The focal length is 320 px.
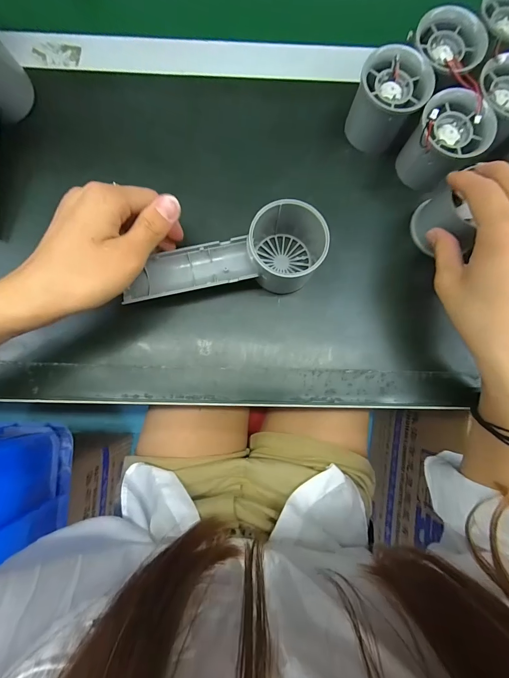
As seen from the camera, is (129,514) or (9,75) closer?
(9,75)

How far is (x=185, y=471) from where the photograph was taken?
1.310ft

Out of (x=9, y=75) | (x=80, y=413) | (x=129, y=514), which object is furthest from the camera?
(x=80, y=413)

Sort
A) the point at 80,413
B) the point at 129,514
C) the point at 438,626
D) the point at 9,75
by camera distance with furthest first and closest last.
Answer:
the point at 80,413
the point at 129,514
the point at 9,75
the point at 438,626

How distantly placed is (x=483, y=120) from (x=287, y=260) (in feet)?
0.58

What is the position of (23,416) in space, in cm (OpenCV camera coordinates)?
(-75.3, 25.3, 104.7)

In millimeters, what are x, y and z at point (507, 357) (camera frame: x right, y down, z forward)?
(154, 11, 195)

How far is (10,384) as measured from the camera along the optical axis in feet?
0.87

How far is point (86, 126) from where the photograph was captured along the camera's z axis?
27.6 cm

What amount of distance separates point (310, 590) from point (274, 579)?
3.0 centimetres

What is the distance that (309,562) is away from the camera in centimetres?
31.6

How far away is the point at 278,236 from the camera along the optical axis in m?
0.28

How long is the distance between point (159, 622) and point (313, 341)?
201mm

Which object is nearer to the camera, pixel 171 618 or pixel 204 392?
pixel 171 618

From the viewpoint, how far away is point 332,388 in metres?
0.26

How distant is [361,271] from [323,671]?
0.27m

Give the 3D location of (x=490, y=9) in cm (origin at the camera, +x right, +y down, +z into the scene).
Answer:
(19.5, -27.3, 26.5)

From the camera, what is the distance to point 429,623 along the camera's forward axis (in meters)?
0.20

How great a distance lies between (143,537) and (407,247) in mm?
377

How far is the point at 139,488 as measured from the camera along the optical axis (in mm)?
366

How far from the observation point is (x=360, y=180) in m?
0.28

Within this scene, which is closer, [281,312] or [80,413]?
[281,312]

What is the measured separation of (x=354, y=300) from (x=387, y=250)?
0.176 feet
